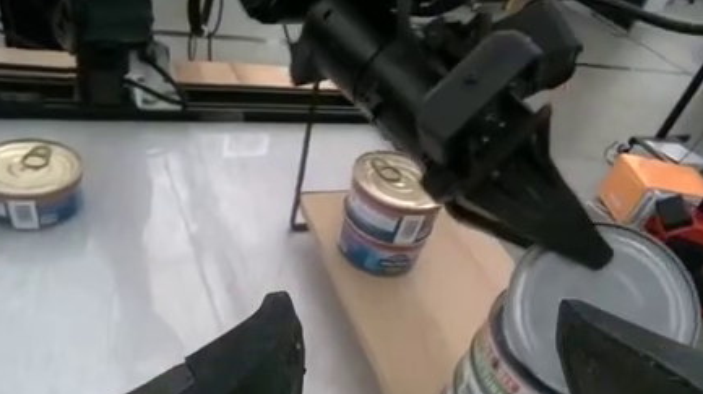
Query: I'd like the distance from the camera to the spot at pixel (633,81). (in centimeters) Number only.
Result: 454.6
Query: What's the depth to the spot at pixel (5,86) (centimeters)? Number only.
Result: 64.6
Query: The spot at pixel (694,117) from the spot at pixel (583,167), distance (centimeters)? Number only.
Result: 118.9
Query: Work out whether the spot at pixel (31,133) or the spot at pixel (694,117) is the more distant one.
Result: spot at pixel (694,117)
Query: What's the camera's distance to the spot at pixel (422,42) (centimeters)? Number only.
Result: 28.7
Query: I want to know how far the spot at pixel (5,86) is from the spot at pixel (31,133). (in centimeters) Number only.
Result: 9.5
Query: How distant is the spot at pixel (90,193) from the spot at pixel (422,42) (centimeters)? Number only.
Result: 40.5
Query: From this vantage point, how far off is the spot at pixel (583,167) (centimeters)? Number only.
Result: 298.5
